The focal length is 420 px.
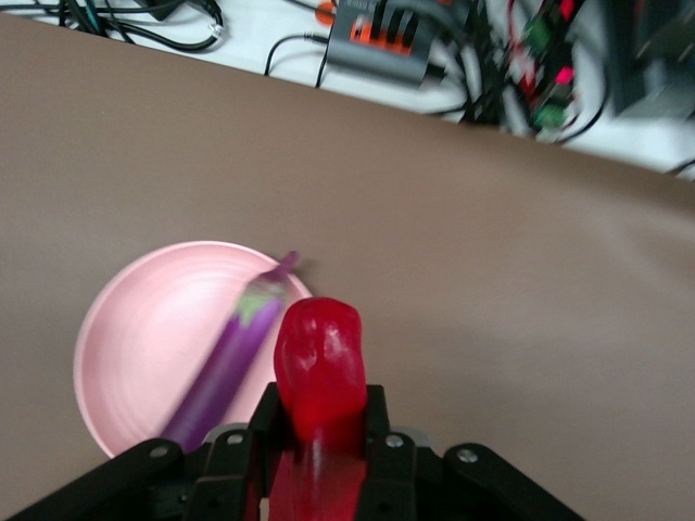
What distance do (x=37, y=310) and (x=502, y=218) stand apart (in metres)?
0.418

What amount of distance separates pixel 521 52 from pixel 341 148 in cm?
21.0

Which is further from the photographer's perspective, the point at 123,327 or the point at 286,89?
the point at 286,89

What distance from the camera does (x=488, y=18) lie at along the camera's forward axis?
40.4cm

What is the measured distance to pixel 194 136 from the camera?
38.0cm

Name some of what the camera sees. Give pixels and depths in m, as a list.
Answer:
- chili pepper (319, 369): 0.129 m

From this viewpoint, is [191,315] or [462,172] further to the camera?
[462,172]

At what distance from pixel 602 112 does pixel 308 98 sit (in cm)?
29.9

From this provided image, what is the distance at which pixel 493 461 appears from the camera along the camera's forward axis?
0.108m

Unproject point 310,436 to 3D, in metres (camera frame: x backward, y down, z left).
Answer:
(-0.129, 0.053, 0.013)

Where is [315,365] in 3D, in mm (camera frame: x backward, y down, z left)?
(-130, 31, 11)

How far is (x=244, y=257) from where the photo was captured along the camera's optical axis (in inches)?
14.02

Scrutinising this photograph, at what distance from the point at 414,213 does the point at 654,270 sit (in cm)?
24.4

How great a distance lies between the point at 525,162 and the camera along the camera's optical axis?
16.04 inches

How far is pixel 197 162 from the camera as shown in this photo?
0.378m

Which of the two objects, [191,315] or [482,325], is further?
[482,325]

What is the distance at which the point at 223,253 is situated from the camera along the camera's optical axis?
1.164ft

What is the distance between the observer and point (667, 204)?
41.7cm
